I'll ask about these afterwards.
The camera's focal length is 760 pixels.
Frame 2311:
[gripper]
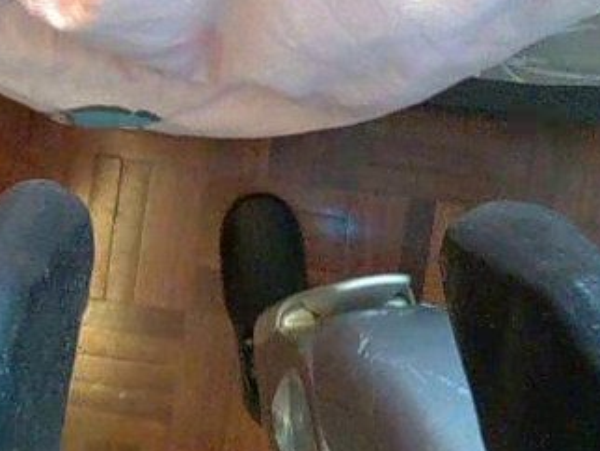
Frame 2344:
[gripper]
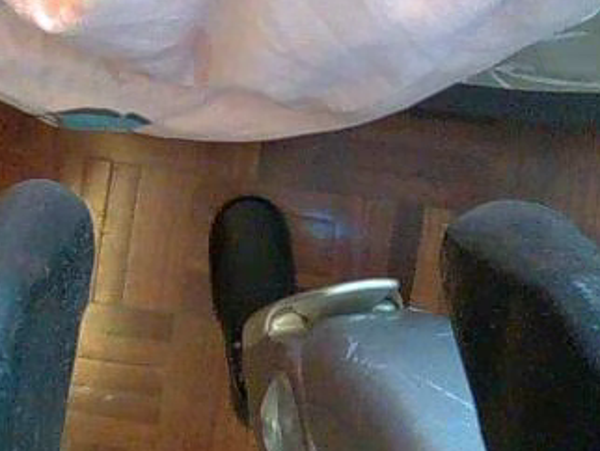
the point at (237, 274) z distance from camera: 0.637m
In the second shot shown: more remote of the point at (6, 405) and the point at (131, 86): the point at (131, 86)
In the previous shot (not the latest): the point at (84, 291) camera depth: 0.097m
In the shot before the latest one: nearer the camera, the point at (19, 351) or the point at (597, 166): the point at (19, 351)
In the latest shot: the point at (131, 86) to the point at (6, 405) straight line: 0.276m
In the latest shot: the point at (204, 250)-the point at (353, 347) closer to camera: the point at (353, 347)
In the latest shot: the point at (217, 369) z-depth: 0.677m
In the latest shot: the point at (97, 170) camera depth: 0.649m
